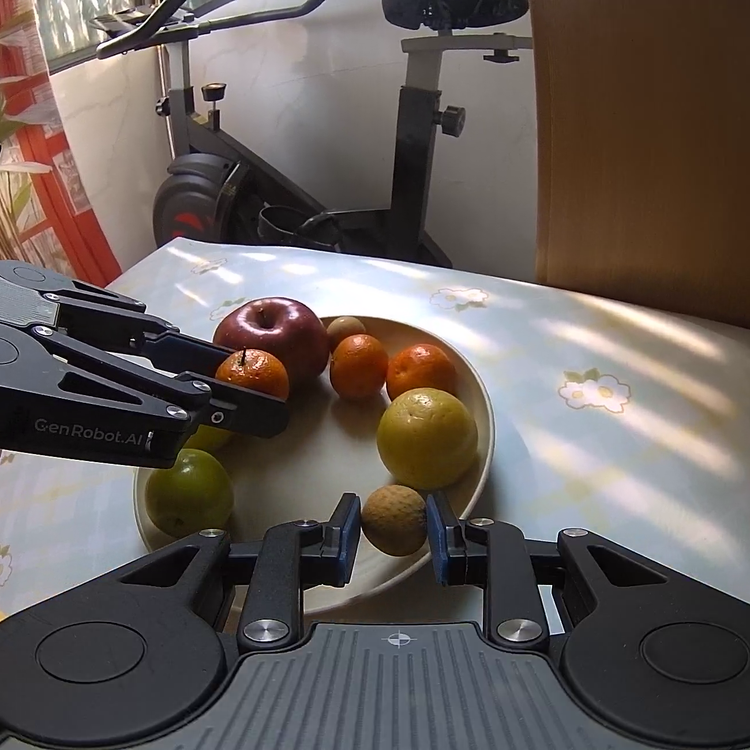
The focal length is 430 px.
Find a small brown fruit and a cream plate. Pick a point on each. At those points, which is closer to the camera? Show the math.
Small brown fruit: pixel (394, 519), depth: about 13.3 cm
Cream plate: pixel (485, 404), depth: about 20.8 cm
Comparison: 13.3 < 20.8
Answer: small brown fruit
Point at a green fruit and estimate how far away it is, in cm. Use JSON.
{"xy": [188, 499], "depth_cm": 17.7}
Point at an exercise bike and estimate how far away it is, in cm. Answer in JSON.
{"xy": [297, 191], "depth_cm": 79.6}
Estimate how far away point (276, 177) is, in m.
0.784
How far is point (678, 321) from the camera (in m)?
0.283
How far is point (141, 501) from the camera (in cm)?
19.8
